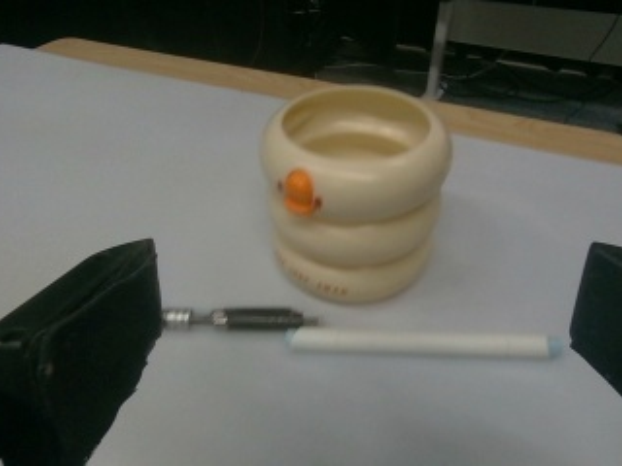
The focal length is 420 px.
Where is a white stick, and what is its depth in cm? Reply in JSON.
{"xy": [310, 338], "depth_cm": 23.0}
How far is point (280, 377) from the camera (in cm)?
22.4
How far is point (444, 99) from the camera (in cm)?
174.4
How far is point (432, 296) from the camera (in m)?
0.26
